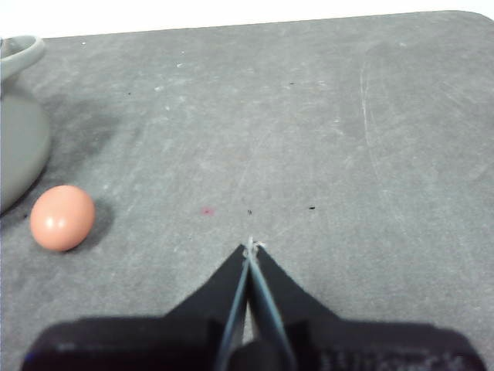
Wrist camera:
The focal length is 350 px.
fingertips → the egg at [62, 217]	18.0 cm
the pot at [19, 147] depth from viewpoint	29.1 cm
the pot at [19, 147] left-right relation to gripper	left
